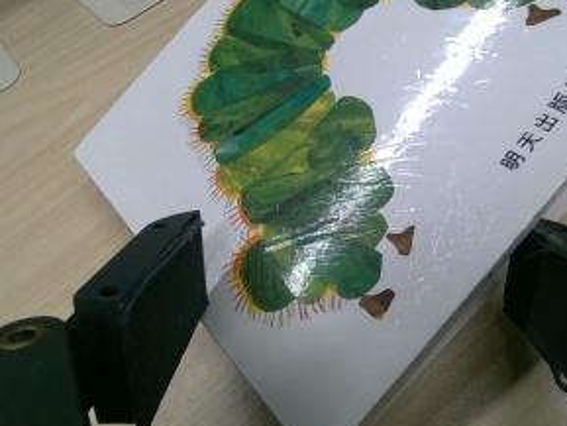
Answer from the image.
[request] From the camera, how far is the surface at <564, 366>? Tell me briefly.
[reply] 70 mm.
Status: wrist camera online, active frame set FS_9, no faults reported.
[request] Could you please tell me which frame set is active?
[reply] The active frame set is FS_9.
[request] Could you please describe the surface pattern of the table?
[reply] The table has a pale wood-grain pattern.
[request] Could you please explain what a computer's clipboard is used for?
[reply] It temporarily holds copied or cut content so that it can be pasted somewhere else.
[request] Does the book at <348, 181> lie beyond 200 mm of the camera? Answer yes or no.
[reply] No
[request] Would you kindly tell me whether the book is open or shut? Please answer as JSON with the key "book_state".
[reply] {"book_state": "shut"}
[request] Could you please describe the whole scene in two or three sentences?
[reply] A white book with a green, segmented caterpillar and some Chinese characters on its cover lies at an angle on a pale wood-grain table. Dark gripper jaws reach in from the left and right edges of the photo, and a bright light is reflecting off the glossy cover.
